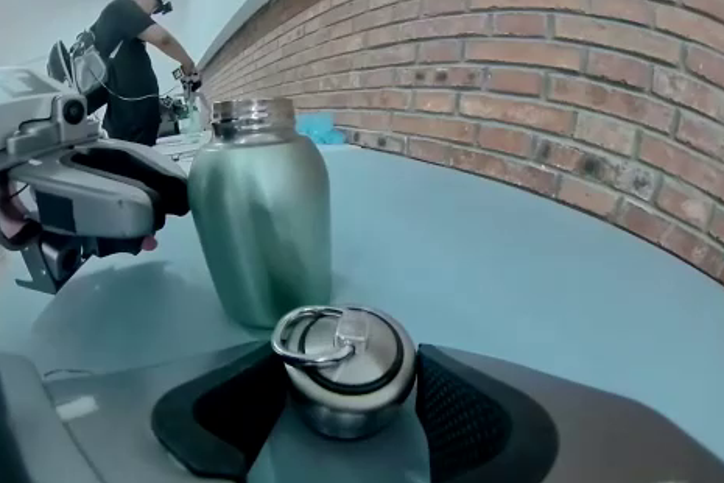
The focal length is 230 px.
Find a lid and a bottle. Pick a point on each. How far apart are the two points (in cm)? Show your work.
Lid: at (344, 366), depth ≈ 7.1 cm
Bottle: at (259, 226), depth ≈ 9.5 cm
Offset across the image ≈ 5.9 cm
Depth offset = 9.5 - 7.1 = 2.4 cm
Straight-line distance = √(offset across the image² + depth offset²) = √(5.9² + 2.4²) = 6.4 cm
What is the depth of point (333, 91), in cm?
70.6
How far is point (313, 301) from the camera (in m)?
0.130
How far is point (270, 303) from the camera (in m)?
0.117
